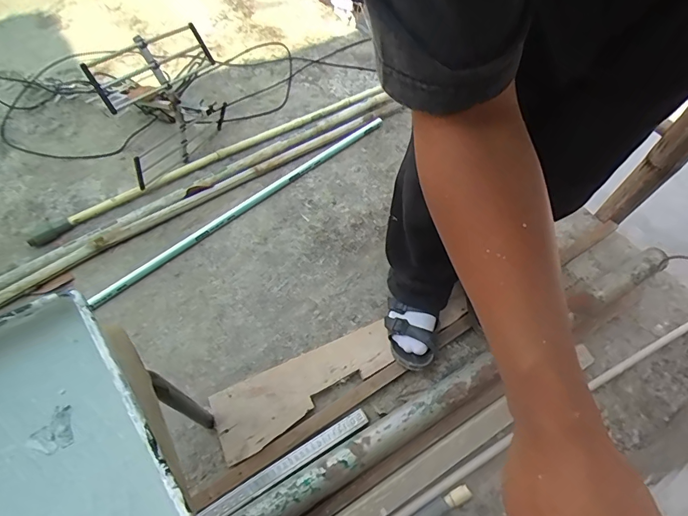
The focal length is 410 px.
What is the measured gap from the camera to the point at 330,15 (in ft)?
6.15

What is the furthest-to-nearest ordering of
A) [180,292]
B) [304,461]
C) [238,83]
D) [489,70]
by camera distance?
[238,83] > [180,292] > [304,461] > [489,70]

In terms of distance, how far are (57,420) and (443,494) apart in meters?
0.68

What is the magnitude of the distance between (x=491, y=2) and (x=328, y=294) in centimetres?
82.3

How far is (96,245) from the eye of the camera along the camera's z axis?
1.03m

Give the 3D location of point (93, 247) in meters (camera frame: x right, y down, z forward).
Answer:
(-0.629, -0.027, 1.025)

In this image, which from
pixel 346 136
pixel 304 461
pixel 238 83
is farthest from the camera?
pixel 238 83

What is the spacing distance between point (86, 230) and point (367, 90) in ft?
3.35

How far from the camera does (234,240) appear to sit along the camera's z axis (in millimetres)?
1081

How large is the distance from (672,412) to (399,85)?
1.00 metres

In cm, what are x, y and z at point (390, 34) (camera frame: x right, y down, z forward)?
(2.9, -14.1, 25.8)

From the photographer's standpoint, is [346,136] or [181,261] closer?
[181,261]

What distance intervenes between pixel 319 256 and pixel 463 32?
0.85 meters

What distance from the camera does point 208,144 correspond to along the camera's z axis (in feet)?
4.17

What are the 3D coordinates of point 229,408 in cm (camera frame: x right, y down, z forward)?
(-22.9, 30.0, 81.6)

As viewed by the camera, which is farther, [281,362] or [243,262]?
[243,262]

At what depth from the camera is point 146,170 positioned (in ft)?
3.75

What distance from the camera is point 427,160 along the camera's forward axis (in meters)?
0.30

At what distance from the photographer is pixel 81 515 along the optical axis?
297 mm

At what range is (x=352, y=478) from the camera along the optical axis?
2.457 feet

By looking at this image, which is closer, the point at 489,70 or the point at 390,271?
the point at 489,70

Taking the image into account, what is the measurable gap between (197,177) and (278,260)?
373 millimetres

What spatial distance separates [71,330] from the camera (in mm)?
363
